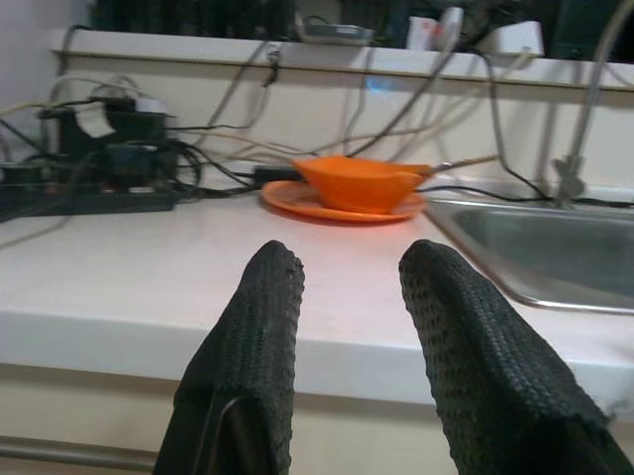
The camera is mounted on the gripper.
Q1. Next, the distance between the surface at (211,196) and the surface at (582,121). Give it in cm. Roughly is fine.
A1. 59

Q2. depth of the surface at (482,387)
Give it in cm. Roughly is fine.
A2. 6

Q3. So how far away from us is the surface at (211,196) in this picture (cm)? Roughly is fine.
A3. 56

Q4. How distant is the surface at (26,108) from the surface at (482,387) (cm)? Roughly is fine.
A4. 73

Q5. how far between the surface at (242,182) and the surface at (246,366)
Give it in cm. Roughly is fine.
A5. 63

